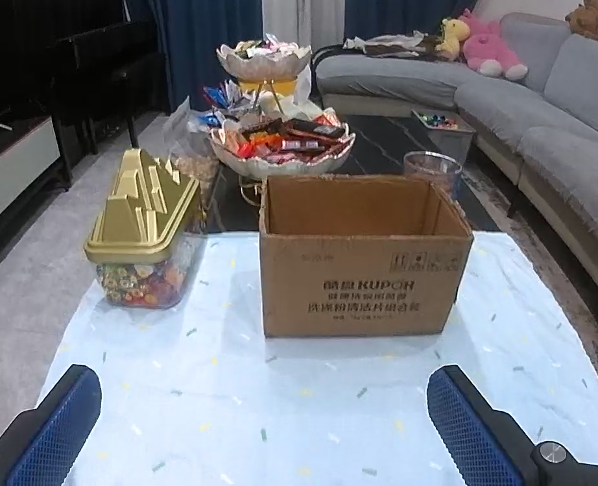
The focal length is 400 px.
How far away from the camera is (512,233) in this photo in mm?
1430

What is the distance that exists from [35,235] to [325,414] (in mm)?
1511

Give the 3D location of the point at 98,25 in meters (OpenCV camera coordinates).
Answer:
(-1.268, -1.441, 2.087)

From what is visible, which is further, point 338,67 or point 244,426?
point 338,67

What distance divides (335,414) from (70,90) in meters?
1.926

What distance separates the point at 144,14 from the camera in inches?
93.26

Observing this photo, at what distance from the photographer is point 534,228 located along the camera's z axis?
145.7 cm

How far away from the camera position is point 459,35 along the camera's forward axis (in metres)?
2.293

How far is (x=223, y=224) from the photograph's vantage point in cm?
70.5

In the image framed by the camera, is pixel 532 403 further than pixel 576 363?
No

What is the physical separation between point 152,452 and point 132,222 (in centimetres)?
27.1

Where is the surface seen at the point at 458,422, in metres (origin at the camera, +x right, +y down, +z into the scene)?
(0.041, 0.044, 0.088)

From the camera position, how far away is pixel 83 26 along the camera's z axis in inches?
74.77

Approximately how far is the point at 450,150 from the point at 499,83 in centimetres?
60.5

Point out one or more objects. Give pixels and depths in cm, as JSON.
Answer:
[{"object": "gold lid", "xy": [144, 230], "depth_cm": 46.8}, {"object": "light blue cloth", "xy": [301, 437], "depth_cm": 37.1}, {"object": "open cardboard box", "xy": [363, 262], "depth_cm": 41.3}]

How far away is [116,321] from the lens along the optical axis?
491 millimetres

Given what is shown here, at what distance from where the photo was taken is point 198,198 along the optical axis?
610 millimetres

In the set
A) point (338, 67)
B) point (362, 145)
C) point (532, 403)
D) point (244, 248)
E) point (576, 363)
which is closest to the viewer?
point (532, 403)
